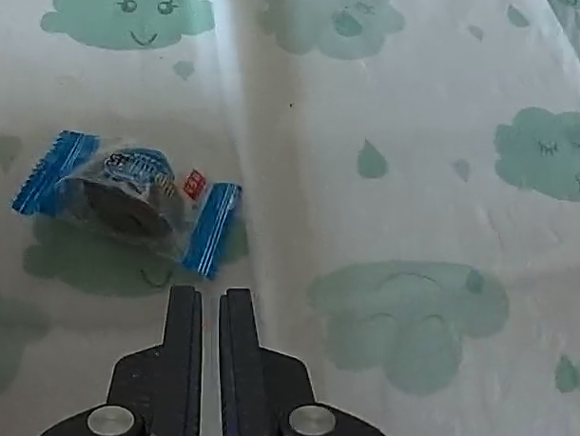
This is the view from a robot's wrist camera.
[INFO] the blue pack seen at x=109, y=186 grasp width: 31 millimetres
[INFO] the blue pack seen at x=109, y=186 major axis length: 63 millimetres
